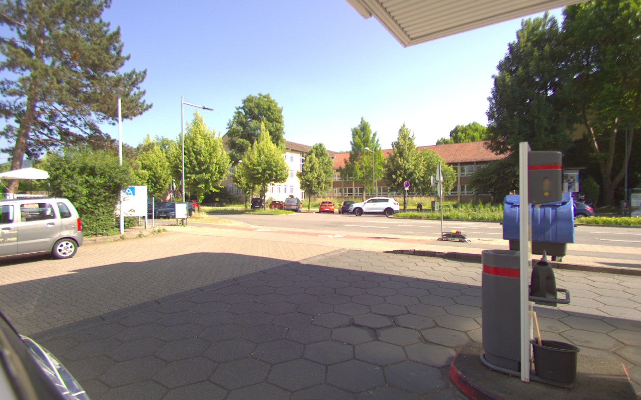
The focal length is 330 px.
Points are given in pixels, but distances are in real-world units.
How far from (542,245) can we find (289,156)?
71182 mm

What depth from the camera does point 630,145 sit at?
31.4m

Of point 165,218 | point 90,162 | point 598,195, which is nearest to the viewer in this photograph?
point 90,162

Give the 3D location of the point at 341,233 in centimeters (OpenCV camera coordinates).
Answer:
(127, 165, 1632)

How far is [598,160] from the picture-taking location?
3322cm

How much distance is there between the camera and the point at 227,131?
197 ft

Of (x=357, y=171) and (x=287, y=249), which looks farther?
(x=357, y=171)

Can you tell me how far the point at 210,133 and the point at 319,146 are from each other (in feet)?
134

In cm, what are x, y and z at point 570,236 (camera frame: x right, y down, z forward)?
(508, 73, 665)

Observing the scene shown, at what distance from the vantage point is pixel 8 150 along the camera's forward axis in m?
20.4

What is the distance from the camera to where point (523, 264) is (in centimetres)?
703

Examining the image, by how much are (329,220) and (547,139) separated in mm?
21464

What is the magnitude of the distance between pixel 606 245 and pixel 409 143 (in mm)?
23194

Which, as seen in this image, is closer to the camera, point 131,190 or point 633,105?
point 131,190

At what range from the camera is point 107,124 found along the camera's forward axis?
68.1ft

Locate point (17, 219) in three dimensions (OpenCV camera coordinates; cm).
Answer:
(-736, 49, 823)

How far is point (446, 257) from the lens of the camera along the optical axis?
26.0 ft

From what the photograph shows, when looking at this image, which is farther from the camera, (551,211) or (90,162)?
(90,162)

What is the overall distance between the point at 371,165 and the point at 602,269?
47464 mm

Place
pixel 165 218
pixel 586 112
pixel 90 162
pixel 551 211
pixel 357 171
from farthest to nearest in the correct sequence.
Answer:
pixel 357 171
pixel 586 112
pixel 165 218
pixel 90 162
pixel 551 211

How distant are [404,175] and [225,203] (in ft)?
126

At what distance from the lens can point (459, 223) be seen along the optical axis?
832 inches

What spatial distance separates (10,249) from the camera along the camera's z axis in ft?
26.5
